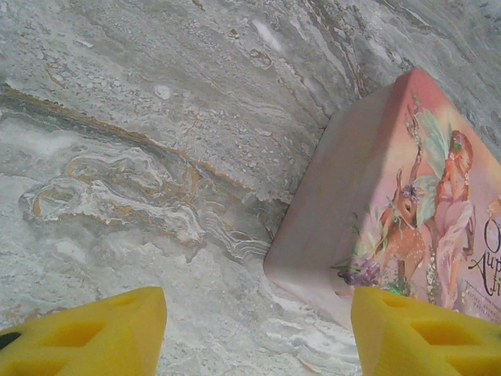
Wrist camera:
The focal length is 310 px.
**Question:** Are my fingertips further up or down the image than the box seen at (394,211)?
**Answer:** down

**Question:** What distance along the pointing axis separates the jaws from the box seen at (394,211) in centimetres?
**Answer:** 9.2 cm

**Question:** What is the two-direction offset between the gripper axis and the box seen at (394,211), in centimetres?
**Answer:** 8.4 cm right / 2.2 cm down

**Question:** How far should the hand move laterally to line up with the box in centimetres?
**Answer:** 8.4 cm right

